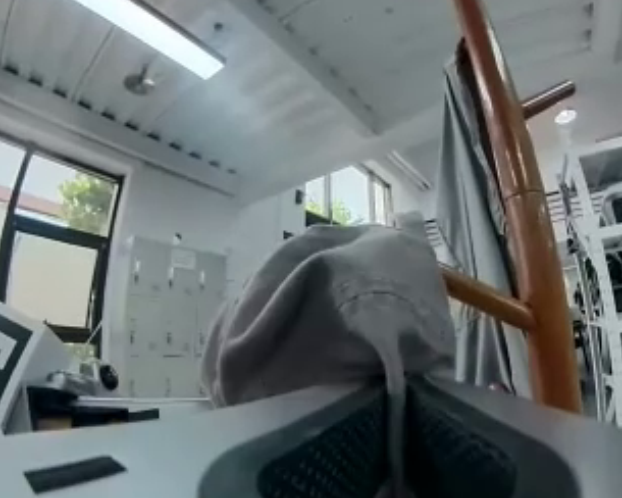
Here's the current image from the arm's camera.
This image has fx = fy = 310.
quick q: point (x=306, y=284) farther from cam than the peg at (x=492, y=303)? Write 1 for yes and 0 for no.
0

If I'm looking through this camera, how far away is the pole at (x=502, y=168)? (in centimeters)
20.5cm

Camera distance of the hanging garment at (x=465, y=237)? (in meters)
0.307m

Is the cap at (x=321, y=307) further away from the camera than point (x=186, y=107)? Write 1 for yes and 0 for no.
0

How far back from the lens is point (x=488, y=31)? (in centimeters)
22.9cm

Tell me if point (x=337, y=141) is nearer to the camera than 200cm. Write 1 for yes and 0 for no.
0

